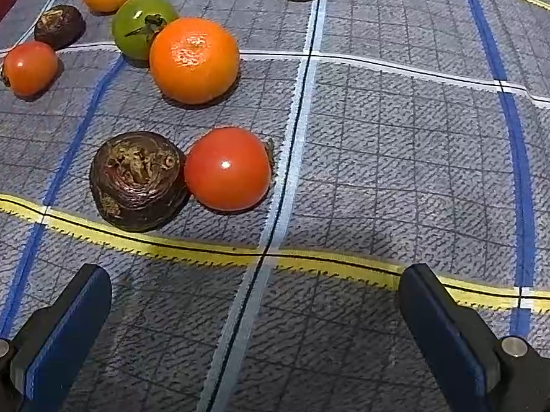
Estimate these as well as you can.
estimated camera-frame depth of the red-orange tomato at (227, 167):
13.1 centimeters
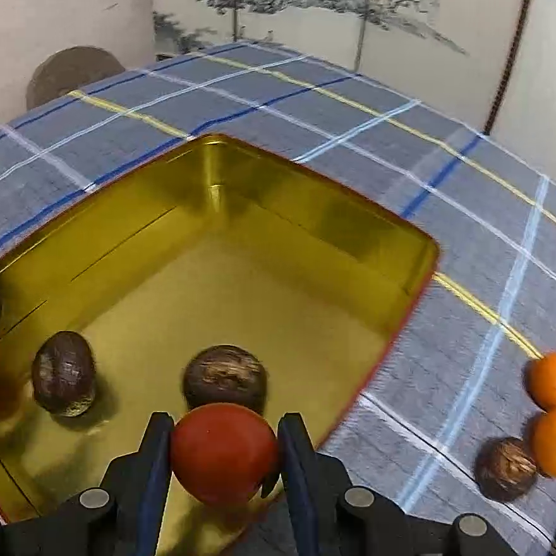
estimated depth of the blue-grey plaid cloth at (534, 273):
24.6 centimeters
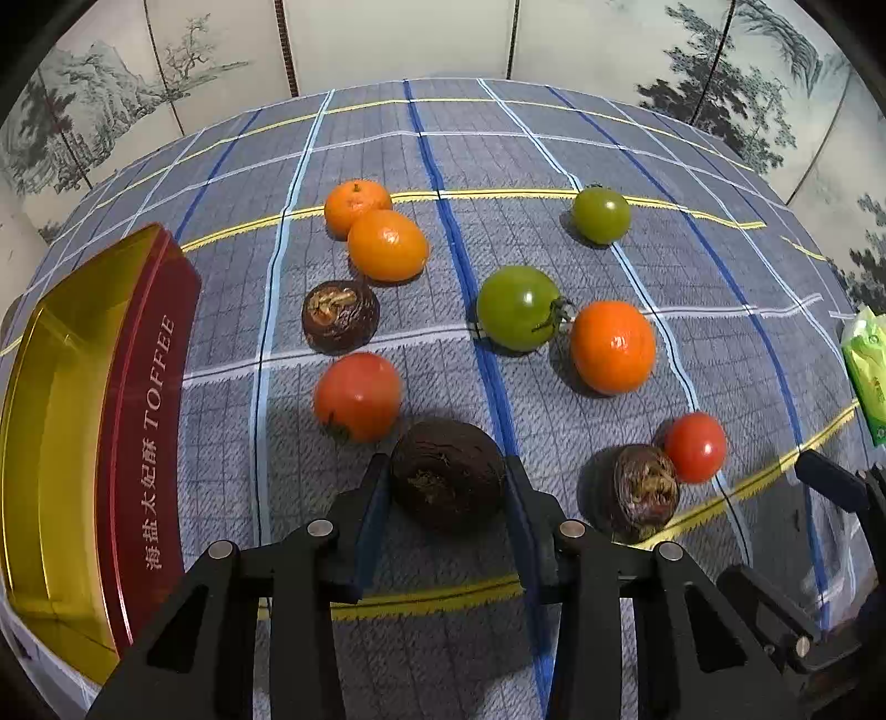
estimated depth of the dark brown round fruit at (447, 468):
10.0 centimeters
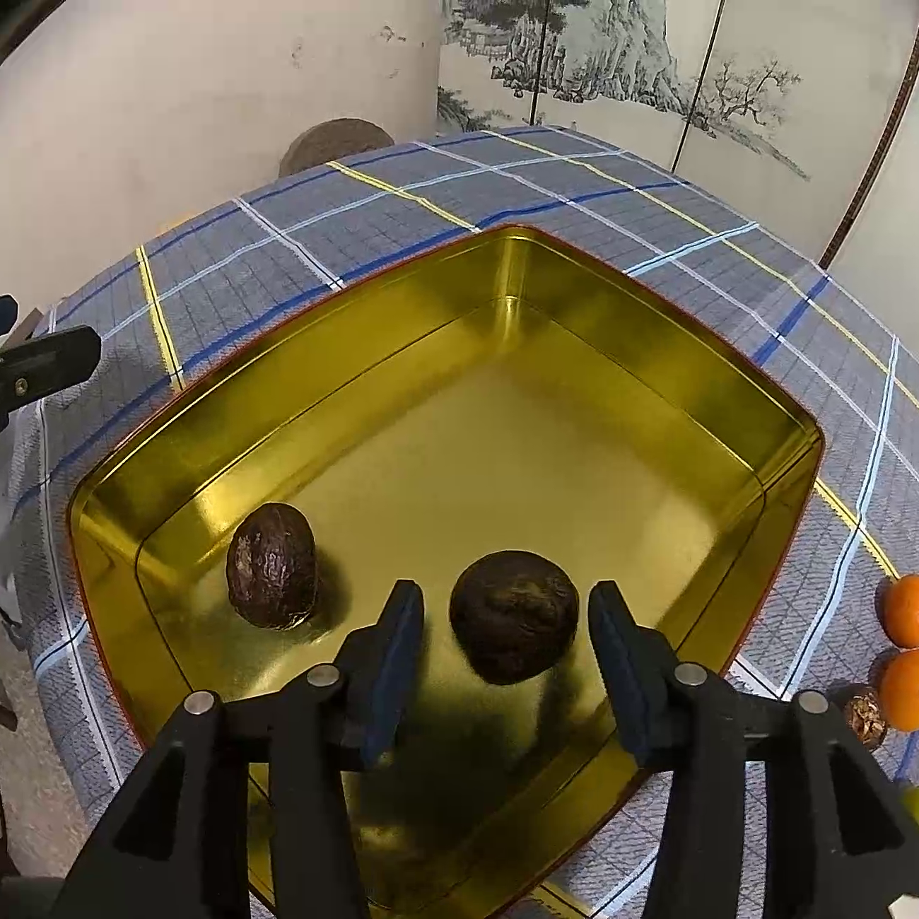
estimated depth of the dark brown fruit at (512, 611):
11.6 centimeters
